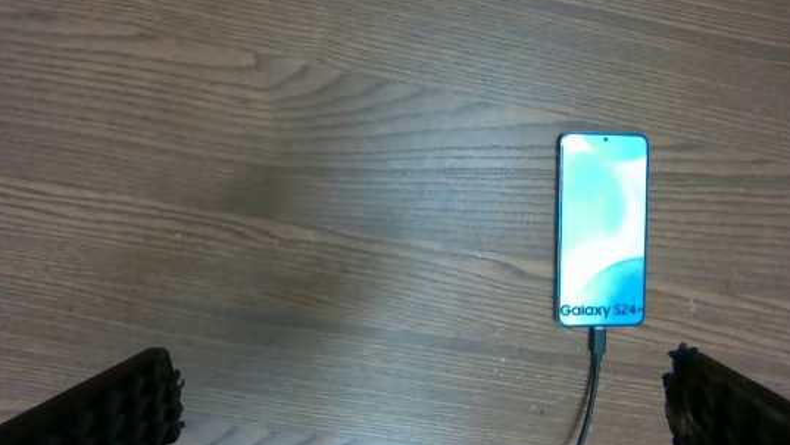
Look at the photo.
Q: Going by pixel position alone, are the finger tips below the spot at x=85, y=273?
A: yes
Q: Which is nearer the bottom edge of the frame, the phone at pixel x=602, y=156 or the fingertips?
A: the fingertips
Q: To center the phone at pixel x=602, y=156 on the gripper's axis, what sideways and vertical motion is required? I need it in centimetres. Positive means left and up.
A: (-15.4, -6.0)
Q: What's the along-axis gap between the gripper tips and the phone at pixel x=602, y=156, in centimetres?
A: 29.5
